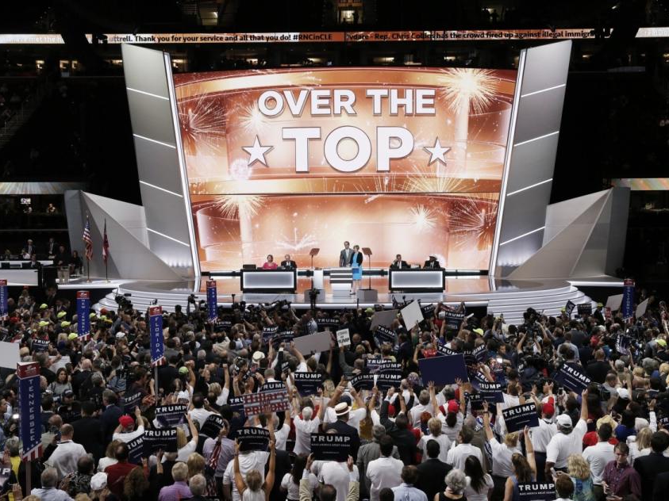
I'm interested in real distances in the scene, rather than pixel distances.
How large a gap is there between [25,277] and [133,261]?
146 inches

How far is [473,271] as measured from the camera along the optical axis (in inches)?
1235

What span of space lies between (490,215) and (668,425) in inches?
889

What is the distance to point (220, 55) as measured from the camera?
4298 cm

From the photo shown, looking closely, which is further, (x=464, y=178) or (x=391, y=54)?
(x=391, y=54)

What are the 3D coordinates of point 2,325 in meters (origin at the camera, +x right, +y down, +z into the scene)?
(-7.11, 1.61, 17.69)

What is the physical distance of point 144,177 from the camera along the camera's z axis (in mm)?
30333

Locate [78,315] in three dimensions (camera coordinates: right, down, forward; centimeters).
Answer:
(-540, 136, 1738)

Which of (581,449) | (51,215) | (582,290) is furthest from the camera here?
(51,215)

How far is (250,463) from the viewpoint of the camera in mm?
8116

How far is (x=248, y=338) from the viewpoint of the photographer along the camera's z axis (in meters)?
15.8

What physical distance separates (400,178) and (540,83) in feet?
19.7

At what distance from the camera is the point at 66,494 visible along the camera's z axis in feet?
24.0

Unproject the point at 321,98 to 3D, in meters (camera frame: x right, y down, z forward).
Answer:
(-0.46, -5.47, 29.63)

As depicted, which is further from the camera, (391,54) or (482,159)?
(391,54)

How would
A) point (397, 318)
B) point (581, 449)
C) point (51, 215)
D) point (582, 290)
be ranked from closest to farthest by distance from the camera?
point (581, 449) < point (397, 318) < point (582, 290) < point (51, 215)

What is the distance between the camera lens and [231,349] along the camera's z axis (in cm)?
1414

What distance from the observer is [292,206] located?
31591mm

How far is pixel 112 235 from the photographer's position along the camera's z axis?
2971 centimetres

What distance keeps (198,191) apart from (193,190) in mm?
173

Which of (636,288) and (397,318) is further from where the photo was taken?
(636,288)

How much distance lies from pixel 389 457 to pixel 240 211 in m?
23.8

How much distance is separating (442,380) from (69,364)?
5894 millimetres
